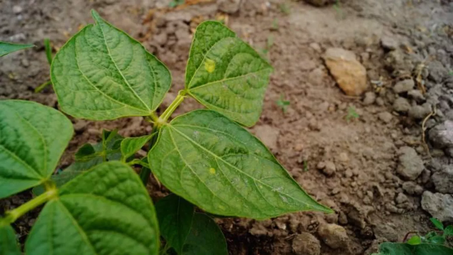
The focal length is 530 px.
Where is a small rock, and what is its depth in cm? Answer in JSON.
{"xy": [346, 71], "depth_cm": 41.0}
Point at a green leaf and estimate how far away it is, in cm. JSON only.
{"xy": [224, 168], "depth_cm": 26.8}
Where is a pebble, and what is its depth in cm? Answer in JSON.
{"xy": [333, 235], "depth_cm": 32.0}
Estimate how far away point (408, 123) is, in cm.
38.0
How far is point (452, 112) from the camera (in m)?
0.370
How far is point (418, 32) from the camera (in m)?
0.429
